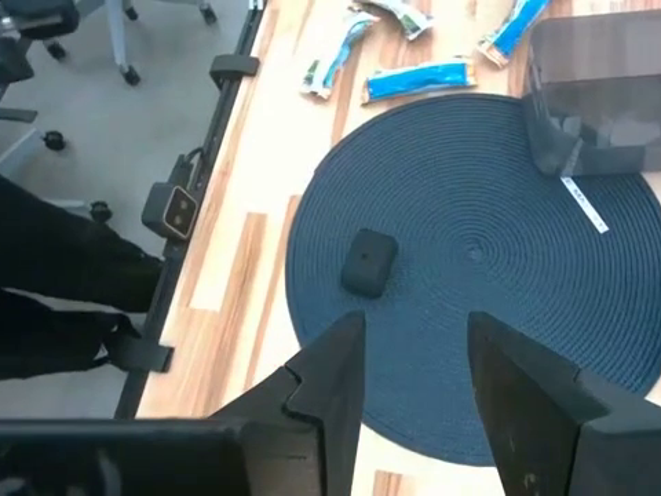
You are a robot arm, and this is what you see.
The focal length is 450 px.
(1) the depth at the spot at pixel (126, 126), in centimetres?
Solution: 167.2 cm
(2) How far does the camera sit from the spot at pixel (277, 181), in centimetres?
Solution: 50.4 cm
(3) What distance separates the spot at pixel (405, 47) from the camera, in centimetres?
Solution: 54.3 cm
(4) Please compute the straight-line distance between the spot at pixel (214, 171) and the spot at pixel (123, 175). I need it in centimetres.
Solution: 121.3 cm
